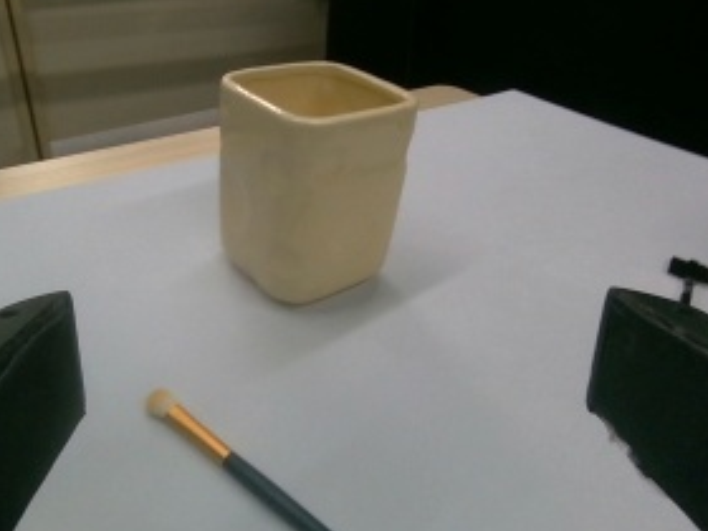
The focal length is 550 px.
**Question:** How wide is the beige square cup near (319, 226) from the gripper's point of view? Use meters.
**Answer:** 0.097 m

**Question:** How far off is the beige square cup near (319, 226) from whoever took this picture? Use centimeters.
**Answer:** 26.8 cm

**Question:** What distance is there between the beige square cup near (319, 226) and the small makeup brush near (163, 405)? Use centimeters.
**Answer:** 11.1 cm

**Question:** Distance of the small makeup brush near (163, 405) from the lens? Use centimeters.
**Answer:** 24.0 cm

